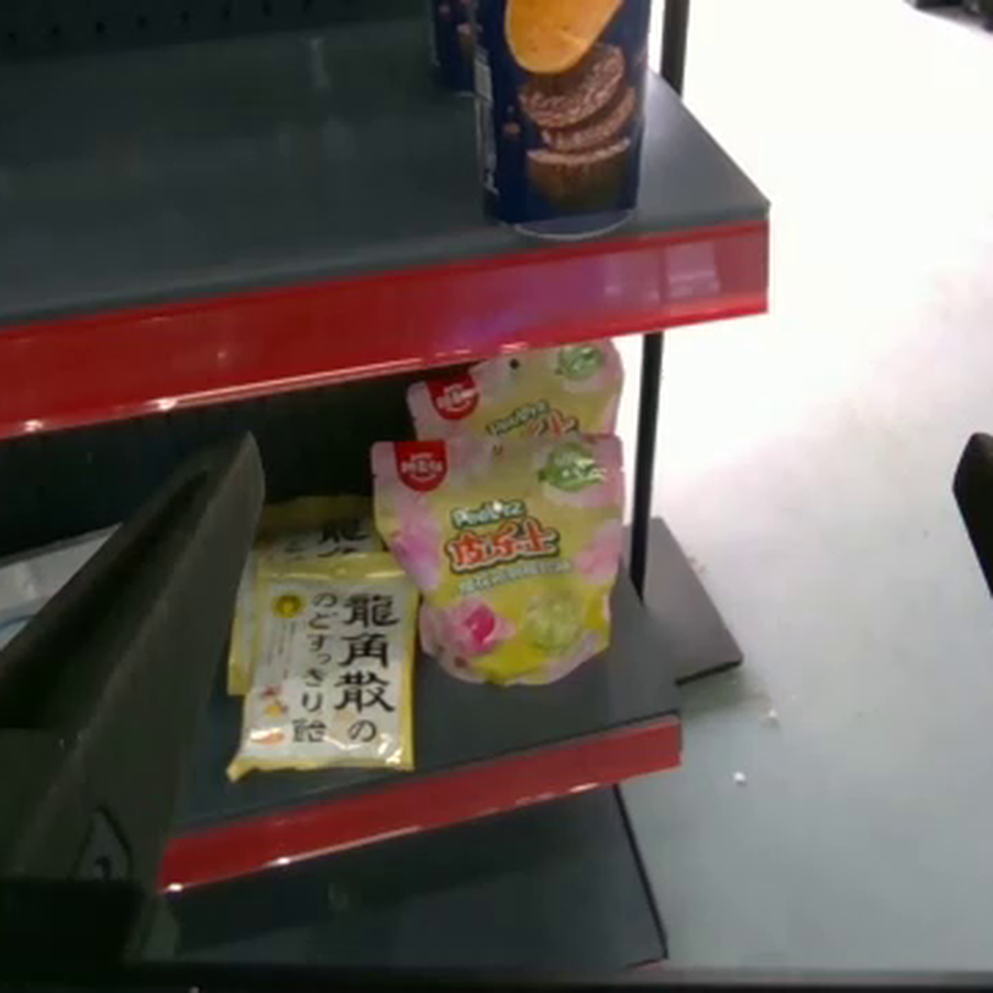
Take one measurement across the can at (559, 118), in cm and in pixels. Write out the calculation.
True size ≈ 6.1 cm
Edges: (478, 118), (641, 118)
Size in the image = 641 - 478 = 163 px
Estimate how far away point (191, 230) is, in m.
0.374
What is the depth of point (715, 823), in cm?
122.0
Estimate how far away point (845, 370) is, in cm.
187.8
